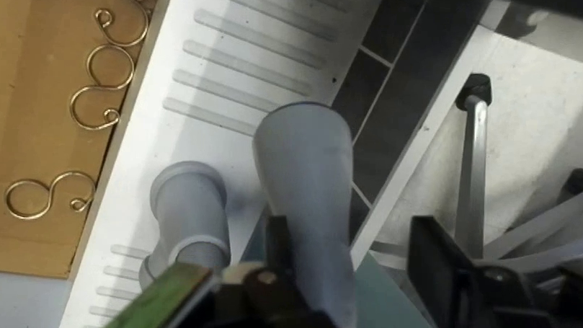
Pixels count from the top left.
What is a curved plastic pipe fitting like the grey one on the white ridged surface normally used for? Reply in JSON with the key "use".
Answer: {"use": "joining pipes and changing the direction of flow"}
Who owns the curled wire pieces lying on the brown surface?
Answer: I can't tell who owns them from the photo.
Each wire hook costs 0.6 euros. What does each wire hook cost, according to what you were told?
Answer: Each wire hook costs 0.6 euros.
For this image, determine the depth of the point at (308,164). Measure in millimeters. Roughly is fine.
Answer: 185
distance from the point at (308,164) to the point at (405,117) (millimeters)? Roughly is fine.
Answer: 106
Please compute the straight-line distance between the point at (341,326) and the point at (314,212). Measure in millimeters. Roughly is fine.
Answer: 38
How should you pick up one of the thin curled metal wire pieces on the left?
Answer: Pinch it gently to avoid bending it.
